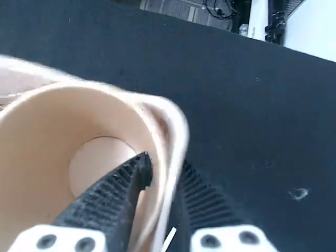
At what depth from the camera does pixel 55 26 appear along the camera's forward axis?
26.6 cm

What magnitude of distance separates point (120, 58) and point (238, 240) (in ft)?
0.767

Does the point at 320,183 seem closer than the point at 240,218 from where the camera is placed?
No

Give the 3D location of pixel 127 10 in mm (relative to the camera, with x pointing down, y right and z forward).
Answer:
(-132, -44, 280)

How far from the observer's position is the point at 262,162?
26.4 centimetres

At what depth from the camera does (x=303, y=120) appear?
27.9 cm

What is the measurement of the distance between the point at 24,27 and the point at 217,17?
69.0 centimetres

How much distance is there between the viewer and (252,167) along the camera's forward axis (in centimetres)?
26.1

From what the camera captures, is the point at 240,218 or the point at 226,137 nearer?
the point at 240,218

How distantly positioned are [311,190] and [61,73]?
11.89 inches

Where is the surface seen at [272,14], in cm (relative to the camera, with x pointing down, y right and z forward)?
(-32.7, 32.3, 71.9)

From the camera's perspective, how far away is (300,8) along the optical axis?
69.0 cm

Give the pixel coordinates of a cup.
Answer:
[94,157]

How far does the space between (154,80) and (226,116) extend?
0.296ft

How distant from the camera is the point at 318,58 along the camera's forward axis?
29.8 centimetres

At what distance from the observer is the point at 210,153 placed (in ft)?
0.849

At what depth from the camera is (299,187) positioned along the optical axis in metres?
0.263
